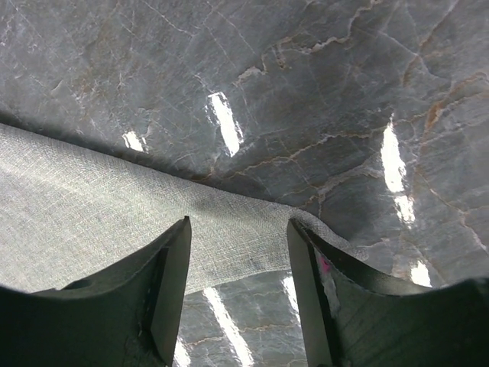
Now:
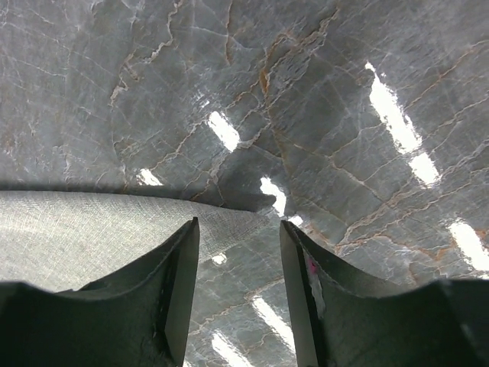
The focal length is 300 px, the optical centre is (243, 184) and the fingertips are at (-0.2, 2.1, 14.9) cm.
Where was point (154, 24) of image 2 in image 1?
[335, 14]
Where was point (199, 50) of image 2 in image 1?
[375, 60]
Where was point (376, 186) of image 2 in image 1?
out of view
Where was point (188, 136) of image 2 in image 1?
[313, 145]
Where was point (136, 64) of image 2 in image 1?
[289, 50]
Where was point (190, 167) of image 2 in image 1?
[298, 178]
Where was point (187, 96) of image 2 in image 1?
[334, 104]
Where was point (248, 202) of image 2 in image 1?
[348, 231]
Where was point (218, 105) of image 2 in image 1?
[365, 124]
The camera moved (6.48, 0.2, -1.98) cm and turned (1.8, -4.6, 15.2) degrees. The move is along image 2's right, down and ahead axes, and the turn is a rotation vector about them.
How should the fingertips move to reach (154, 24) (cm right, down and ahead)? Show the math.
Same point in image 1: (335, 14)
Lens distortion: small
Without the rotation = (335, 14) rotated by (-1.8, 4.6, -15.2) degrees = (312, 1)
Parallax in x = 312 - 154 = 158 px
Pixels from centre = 312 - 243 = 69 px
Depth = (focal length * move right - pixels from centre * move ahead) / parallax = (300 * 6.48 - 69 * (-1.98)) / 158 = (1944 - (-136.62)) / 158 = 2080.62 / 158 = 13.2 cm
Right of the camera = (x - centre x) * depth / focal length = (154 - 243) * 13.2 / 300 = -3.9 cm
Down from the camera = (y - centre y) * depth / focal length = (24 - 184) * 13.2 / 300 = -7.0 cm
Offset = (right, down, depth) - fingertips = (-3.9, -7.0, 13.2) - (-0.2, 2.1, 14.9) = (-3.7, -9.1, -1.7) cm
Between the fingers? no
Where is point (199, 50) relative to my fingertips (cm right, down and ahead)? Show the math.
Same point in image 1: (375, 60)
Lens distortion: small
Without the rotation = (375, 60) rotated by (-1.8, 4.6, -15.2) degrees = (365, 33)
Parallax in x = 365 - 199 = 166 px
Pixels from centre = 365 - 243 = 122 px
Depth = (focal length * move right - pixels from centre * move ahead) / parallax = (300 * 6.48 - 122 * (-1.98)) / 166 = (1944 - (-241.56)) / 166 = 2185.56 / 166 = 13.2 cm
Right of the camera = (x - centre x) * depth / focal length = (199 - 243) * 13.2 / 300 = -1.9 cm
Down from the camera = (y - centre y) * depth / focal length = (50 - 184) * 13.2 / 300 = -5.9 cm
Offset = (right, down, depth) - fingertips = (-1.9, -5.9, 13.2) - (-0.2, 2.1, 14.9) = (-1.7, -8.0, -1.7) cm
Between the fingers? no
